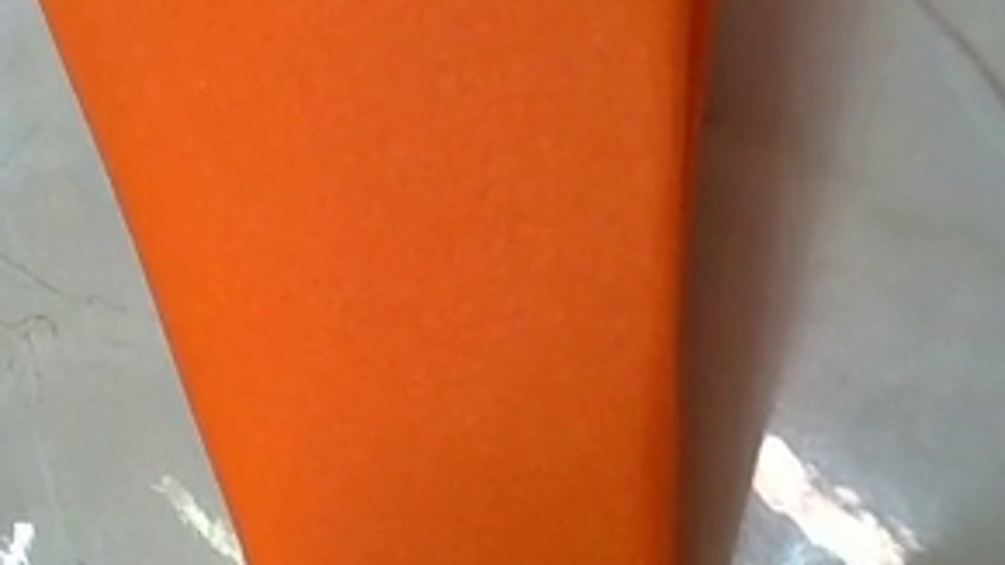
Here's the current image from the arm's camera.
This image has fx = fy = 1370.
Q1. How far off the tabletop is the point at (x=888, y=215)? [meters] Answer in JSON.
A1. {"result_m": 0.000}

